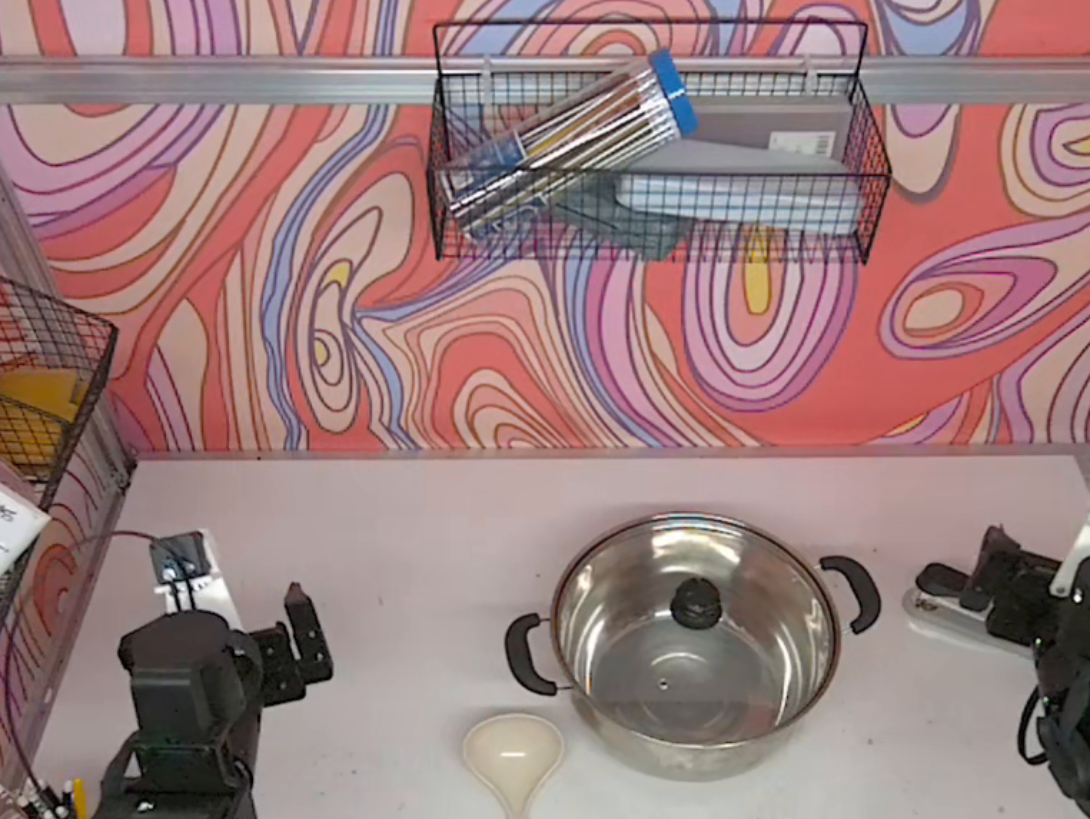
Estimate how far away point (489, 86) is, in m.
0.897
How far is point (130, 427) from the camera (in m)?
1.221
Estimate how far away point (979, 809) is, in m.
0.947
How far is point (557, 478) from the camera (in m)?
1.254
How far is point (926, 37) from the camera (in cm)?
91.6
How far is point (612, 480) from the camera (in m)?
1.274
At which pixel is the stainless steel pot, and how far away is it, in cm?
(680, 645), 105.9 cm
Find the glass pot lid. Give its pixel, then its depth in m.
(690, 629), 0.915 m
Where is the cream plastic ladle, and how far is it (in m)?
(521, 752), 0.946 m
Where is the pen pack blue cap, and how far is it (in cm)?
(645, 103), 79.4 cm
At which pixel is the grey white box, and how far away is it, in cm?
(751, 163), 89.6 cm
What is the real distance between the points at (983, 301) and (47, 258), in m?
0.971
